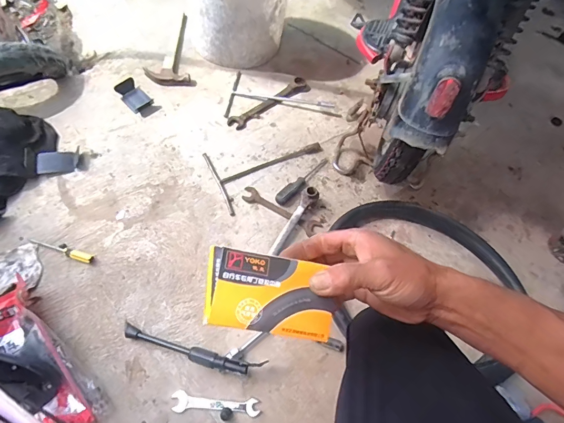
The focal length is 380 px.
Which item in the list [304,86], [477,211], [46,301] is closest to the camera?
[46,301]

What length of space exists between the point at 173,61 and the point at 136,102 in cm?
17.3

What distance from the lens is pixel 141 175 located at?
913 millimetres

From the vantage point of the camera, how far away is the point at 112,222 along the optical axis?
2.781ft

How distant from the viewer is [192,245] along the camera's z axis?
0.820m

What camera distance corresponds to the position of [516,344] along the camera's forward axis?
1.093 feet

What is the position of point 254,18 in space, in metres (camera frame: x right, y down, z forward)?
(-0.074, -0.519, 1.017)

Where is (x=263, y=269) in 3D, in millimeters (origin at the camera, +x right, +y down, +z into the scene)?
(-16, 49, 319)

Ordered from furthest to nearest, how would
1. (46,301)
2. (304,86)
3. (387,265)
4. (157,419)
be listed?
(304,86), (46,301), (157,419), (387,265)

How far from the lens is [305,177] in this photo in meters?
0.939

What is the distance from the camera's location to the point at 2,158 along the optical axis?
862 millimetres

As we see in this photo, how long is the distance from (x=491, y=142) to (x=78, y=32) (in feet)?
4.492

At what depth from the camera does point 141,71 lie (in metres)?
1.073

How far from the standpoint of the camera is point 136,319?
737 millimetres

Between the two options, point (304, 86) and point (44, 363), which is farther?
point (304, 86)

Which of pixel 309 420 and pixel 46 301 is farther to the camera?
pixel 46 301

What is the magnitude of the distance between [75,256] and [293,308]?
0.648 m

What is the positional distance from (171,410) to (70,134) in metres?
0.725

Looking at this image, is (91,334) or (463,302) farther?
(91,334)

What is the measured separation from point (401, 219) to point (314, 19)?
33.30 inches

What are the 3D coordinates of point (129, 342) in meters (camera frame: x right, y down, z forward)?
(-0.288, 0.248, 0.713)

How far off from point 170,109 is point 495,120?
0.983 metres

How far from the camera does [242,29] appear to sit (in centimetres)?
103.7
